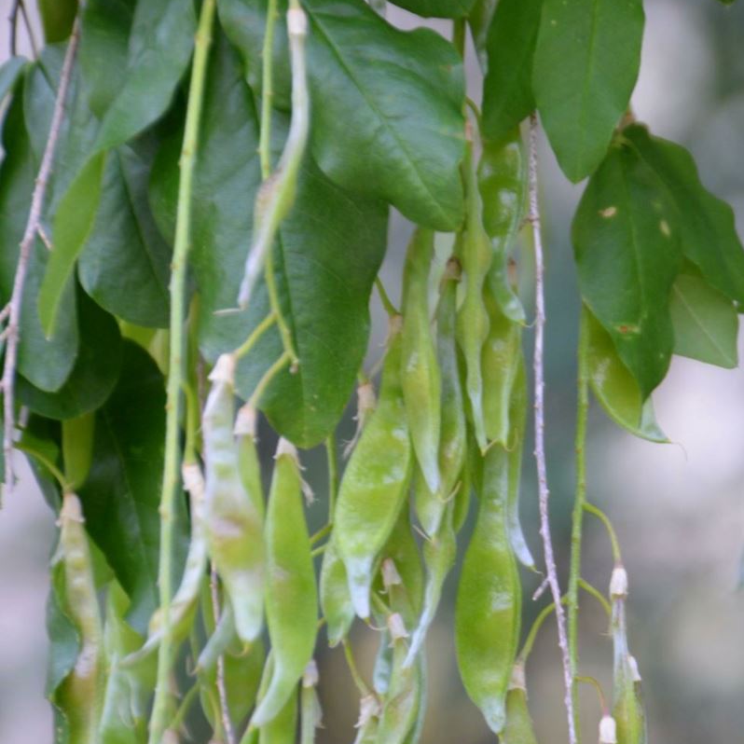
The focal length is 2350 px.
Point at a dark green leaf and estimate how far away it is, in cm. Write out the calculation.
Position in the image: (302, 268)
Edges: (218, 48), (331, 430)
Size in the image = √((331 - 218)² + (430 - 48)²) = 398 px
Actual size ≈ 6.4 cm
Distance from the camera = focal length · actual size / size in the image = 2350 · 6.4 / 398 = 37.8 cm
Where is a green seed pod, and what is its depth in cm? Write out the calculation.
Position in the image: (474, 296)
Edges: (470, 125), (483, 451)
Size in the image = √((483 - 470)² + (451 - 125)²) = 326 px
Actual size ≈ 5.5 cm
Distance from the camera = focal length · actual size / size in the image = 2350 · 5.5 / 326 = 39.6 cm
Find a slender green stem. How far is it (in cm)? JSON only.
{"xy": [172, 451], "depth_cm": 35.3}
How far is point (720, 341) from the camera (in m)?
0.424
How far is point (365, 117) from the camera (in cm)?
36.9
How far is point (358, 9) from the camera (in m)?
0.375
